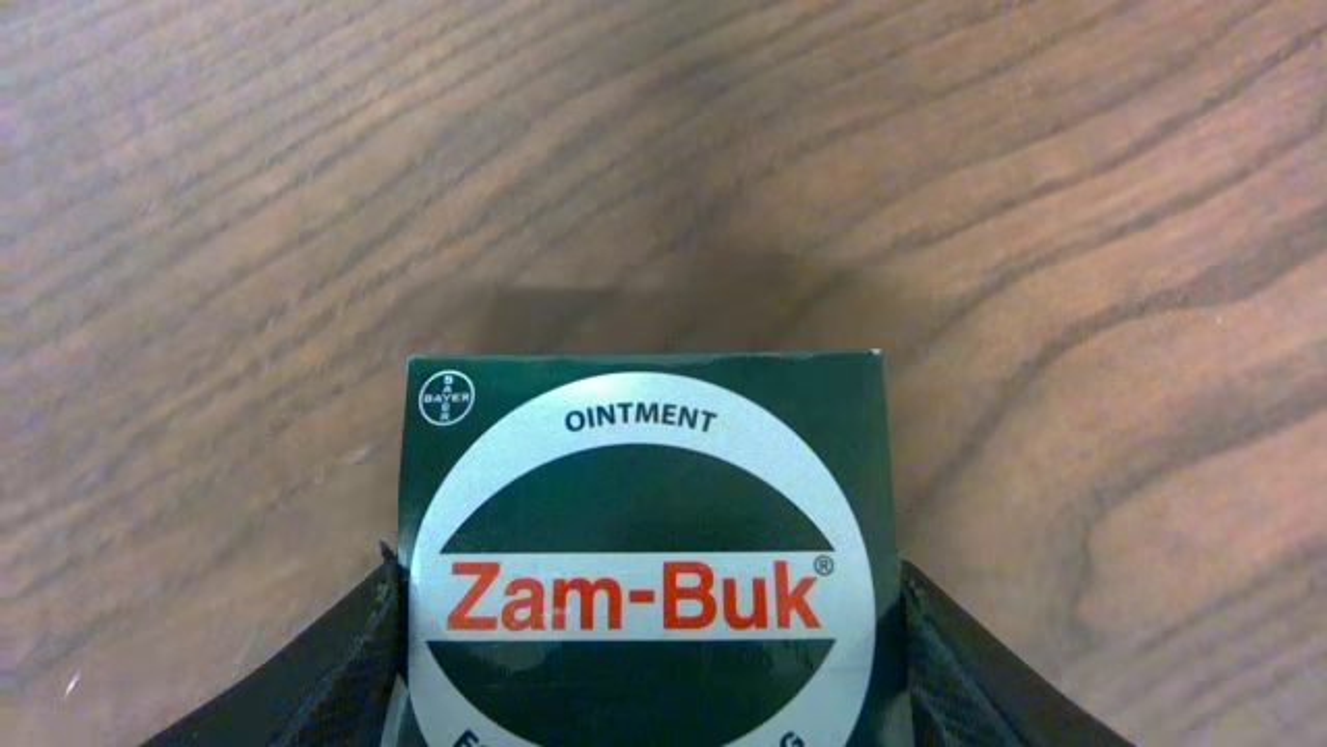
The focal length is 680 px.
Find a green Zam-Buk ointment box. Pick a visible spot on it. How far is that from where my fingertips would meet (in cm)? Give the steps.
Where the fingertips would meet: pixel (656, 618), depth ≈ 9.5 cm
Green Zam-Buk ointment box: pixel (652, 550), depth ≈ 7.9 cm
Forward = object depth - fingertip depth = 7.9 - 9.5 = -1.6 cm
Right of the fingertips ≈ 0.0 cm
Down from the fingertips ≈ -1.4 cm
Distance = sqrt(forward^2 + right^2 + down^2) = sqrt((-1.6)^2 + 0.0^2 + (-1.4)^2) = 2.1 cm
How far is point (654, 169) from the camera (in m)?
0.122
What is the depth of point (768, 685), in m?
0.075
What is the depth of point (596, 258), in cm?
11.9
